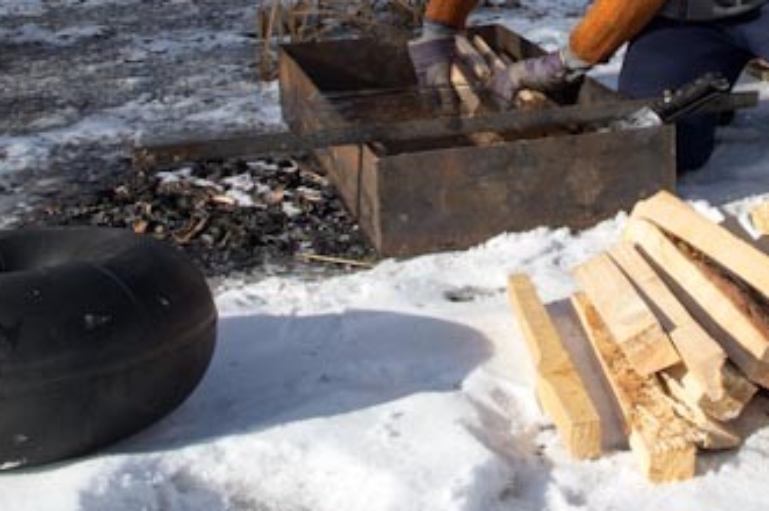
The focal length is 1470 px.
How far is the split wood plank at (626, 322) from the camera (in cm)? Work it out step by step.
Opposite edges: (582, 262), (666, 369)
True size ≈ 25.0 cm
Apparent size = √((666 - 582)² + (369 - 262)²) = 136 px
Depth = focal length × true size / apparent size = 1470 × 25.0 / 136 = 270.2 cm
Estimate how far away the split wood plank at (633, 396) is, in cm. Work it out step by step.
Opposite edges: (581, 293), (675, 481)
True size ≈ 36.5 cm
Apparent size = √((675 - 581)² + (481 - 293)²) = 210 px
Depth = focal length × true size / apparent size = 1470 × 36.5 / 210 = 255.5 cm
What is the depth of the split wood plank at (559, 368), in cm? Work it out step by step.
Opposite edges: (507, 278), (597, 458)
True size ≈ 36.4 cm
Apparent size = √((597 - 507)² + (458 - 278)²) = 201 px
Depth = focal length × true size / apparent size = 1470 × 36.4 / 201 = 266.2 cm
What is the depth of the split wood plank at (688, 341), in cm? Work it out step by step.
Opposite edges: (607, 251), (737, 415)
True size ≈ 36.9 cm
Apparent size = √((737 - 607)² + (415 - 251)²) = 209 px
Depth = focal length × true size / apparent size = 1470 × 36.9 / 209 = 259.5 cm
